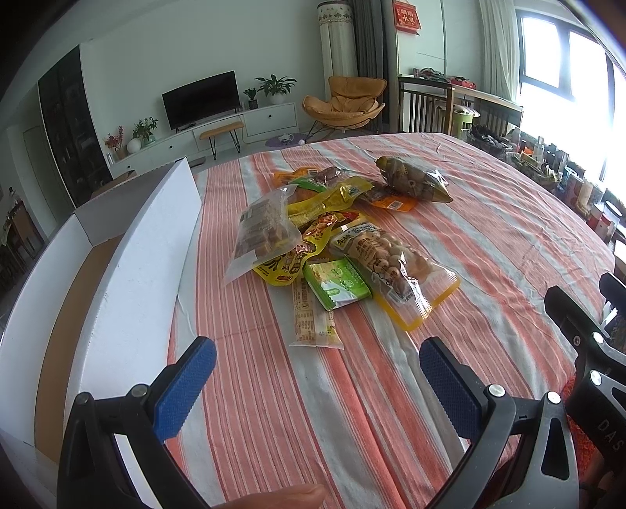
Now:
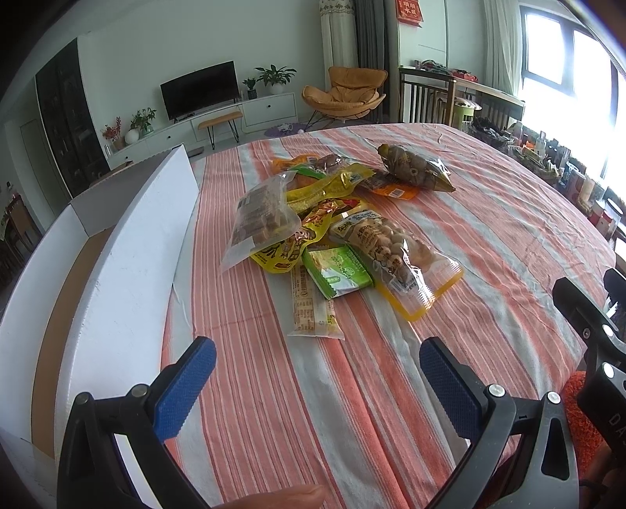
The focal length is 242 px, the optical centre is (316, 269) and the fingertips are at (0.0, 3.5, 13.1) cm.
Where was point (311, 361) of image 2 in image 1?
[312, 371]
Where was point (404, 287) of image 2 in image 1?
[401, 298]
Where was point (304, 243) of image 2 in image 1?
[305, 256]
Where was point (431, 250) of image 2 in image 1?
[428, 261]
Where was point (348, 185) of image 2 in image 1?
[347, 198]
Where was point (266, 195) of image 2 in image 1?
[267, 209]
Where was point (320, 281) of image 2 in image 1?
[320, 293]
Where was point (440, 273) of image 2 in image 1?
[437, 284]
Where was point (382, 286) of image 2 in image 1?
[380, 297]
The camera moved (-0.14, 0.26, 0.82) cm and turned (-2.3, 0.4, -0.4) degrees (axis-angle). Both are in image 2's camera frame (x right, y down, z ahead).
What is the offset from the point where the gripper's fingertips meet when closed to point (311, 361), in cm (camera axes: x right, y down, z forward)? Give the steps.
Same point in image 1: (312, 371)
Lens distortion: small
Corrected for the turn = (312, 371) rotated by (2.3, -0.4, 0.4) degrees = (310, 360)
Parallax in x = 310 − 311 = -1 px, too small to triangulate
Estimated depth ≈ 18.0 cm
Right of the camera ≈ -0.4 cm
Down from the camera ≈ 7.2 cm
Offset = (right, down, depth) − fingertips = (-0.4, 7.2, 18.0) − (0.0, 3.5, 13.1) = (-0.4, 3.7, 4.9) cm
Is that point where the fingertips would close? no
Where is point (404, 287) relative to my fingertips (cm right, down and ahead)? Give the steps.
Same point in image 1: (401, 298)
Lens distortion: small
Corrected for the turn = (401, 298) rotated by (2.3, -0.4, 0.4) degrees = (399, 289)
Parallax in x = 399 − 404 = -5 px, too small to triangulate
Estimated depth ≈ 19.8 cm
Right of the camera ≈ 7.6 cm
Down from the camera ≈ 1.6 cm
Offset = (right, down, depth) − fingertips = (7.6, 1.6, 19.8) − (0.0, 3.5, 13.1) = (7.6, -1.9, 6.7) cm
Is that point where the fingertips would close? no
